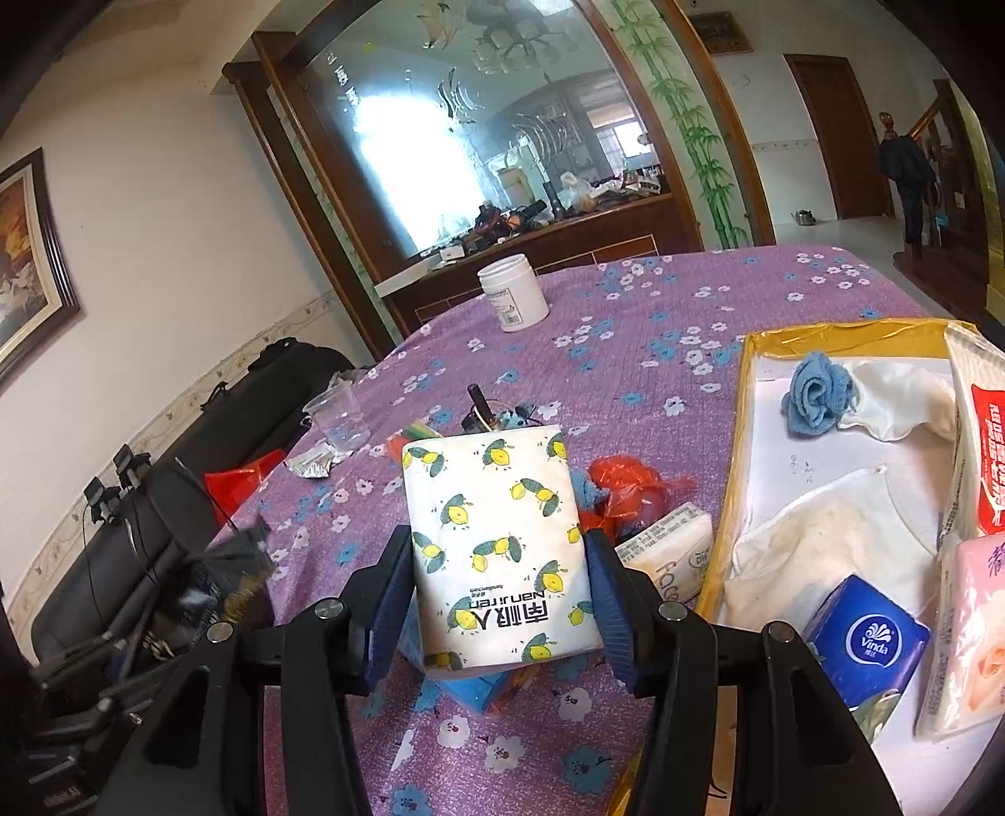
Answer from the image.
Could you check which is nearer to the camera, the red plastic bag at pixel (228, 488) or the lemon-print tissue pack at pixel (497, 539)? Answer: The lemon-print tissue pack.
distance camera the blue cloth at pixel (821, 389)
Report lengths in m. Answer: ~0.162m.
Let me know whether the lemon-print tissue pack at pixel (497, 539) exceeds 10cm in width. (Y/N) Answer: N.
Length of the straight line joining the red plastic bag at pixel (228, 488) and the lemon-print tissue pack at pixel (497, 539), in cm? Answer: ~113.1cm.
